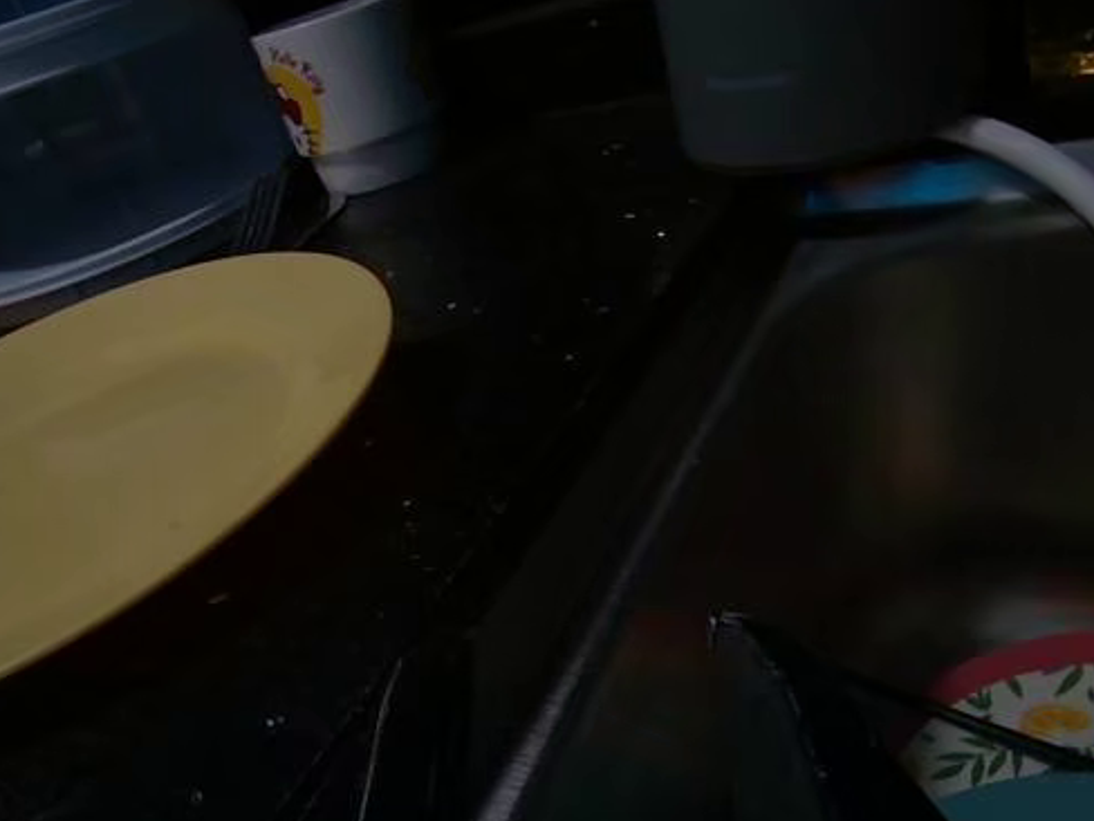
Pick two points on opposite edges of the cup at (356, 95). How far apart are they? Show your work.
Real size ~ 7.0 cm
Edges: (288, 120), (424, 72)
Size in pixels = sqrt((424 - 288)**2 + (120 - 72)**2) = 144 px
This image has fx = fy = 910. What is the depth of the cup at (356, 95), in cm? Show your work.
Depth = focal length * real size / size in pixels = 910 * 7.0 / 144 = 44.2 cm
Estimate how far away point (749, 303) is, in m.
0.312
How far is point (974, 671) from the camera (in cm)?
36.7
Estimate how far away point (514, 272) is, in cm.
31.7
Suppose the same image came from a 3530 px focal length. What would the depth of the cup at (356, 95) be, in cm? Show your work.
Depth = focal length * real size / size in pixels = 3530 * 7.0 / 144 = 171.6 cm
